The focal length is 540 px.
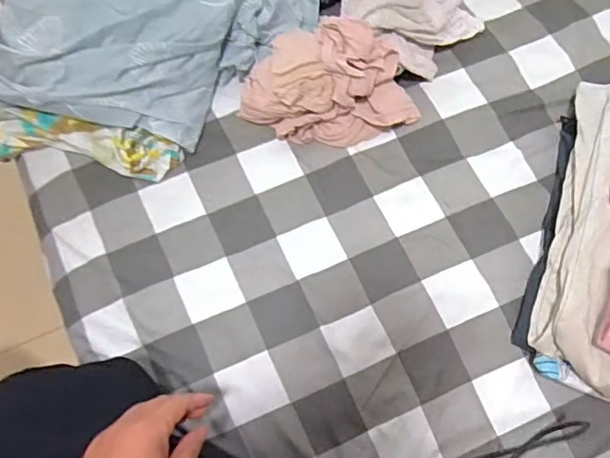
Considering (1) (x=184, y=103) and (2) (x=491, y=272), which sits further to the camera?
(1) (x=184, y=103)

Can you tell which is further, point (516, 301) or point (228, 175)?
point (228, 175)

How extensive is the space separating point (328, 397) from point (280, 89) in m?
0.344

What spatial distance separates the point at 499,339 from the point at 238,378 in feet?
0.917

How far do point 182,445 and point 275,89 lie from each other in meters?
0.385

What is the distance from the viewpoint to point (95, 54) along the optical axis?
24.67 inches

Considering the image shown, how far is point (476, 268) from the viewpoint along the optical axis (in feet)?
1.882

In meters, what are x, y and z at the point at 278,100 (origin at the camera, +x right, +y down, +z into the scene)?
(-0.026, -0.146, 0.627)

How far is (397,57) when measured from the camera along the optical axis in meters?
0.609

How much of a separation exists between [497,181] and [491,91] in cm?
12.2

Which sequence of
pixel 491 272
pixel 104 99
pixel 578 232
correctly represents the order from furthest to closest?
pixel 104 99 → pixel 491 272 → pixel 578 232

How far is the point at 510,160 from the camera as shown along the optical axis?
62.1cm

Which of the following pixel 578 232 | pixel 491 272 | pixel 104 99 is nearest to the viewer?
pixel 578 232

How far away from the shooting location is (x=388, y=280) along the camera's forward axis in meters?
0.586

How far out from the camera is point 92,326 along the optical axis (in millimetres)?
629

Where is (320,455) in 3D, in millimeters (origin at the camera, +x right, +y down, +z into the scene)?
(19, 232, 542)

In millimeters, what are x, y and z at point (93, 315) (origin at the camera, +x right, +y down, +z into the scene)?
(-231, 98, 628)

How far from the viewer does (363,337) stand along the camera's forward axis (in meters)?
0.565

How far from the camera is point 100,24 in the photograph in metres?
0.623

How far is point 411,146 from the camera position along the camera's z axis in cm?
63.8

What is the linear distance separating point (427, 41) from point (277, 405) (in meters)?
0.459

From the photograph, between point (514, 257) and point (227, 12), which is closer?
point (514, 257)

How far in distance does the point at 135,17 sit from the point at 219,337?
0.365 m
